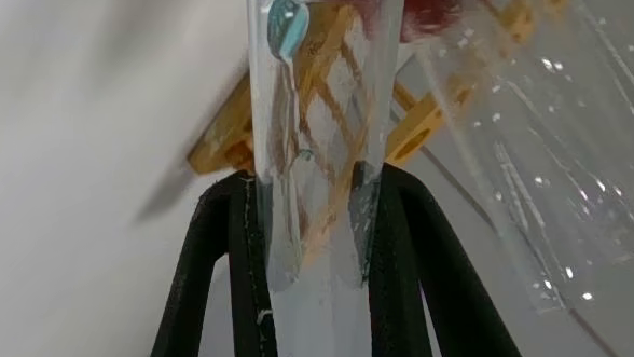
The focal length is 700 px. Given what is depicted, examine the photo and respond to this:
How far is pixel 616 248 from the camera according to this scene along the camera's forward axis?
1.652 feet

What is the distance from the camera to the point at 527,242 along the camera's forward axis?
52.9 cm

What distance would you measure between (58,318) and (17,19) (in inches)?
11.82

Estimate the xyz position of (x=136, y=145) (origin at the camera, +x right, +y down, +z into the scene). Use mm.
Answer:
(-91, -17, 346)

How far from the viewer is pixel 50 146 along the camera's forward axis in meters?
0.289

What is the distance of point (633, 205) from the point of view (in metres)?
0.494

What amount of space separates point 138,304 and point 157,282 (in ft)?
0.115

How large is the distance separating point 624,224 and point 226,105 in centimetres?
29.4

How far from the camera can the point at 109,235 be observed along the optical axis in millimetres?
414

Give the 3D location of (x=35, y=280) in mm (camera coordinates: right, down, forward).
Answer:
(-162, 59, 387)

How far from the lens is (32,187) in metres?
0.306

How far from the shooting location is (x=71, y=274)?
422 mm

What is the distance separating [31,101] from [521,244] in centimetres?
38.8

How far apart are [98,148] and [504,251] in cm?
33.7

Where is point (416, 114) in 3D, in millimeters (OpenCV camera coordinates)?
(44, -28, 324)

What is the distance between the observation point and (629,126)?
48.6 cm

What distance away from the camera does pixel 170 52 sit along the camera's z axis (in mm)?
302
